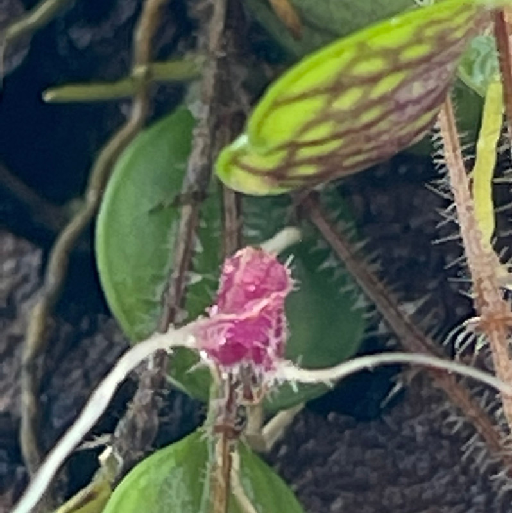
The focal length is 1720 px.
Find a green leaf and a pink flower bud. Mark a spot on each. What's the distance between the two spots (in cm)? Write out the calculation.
Green leaf: at (150, 263), depth ≈ 11.9 cm
Pink flower bud: at (247, 312), depth ≈ 10.6 cm
Difference in the image plane ≈ 0.7 cm
Depth difference = 11.9 - 10.6 = 1.3 cm
Distance = √(difference in the image plane² + depth difference²) = √(0.7² + 1.3²) = 1.5 cm
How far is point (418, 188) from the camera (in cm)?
13.4
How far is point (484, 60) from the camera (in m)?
0.11
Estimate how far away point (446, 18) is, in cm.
9.6
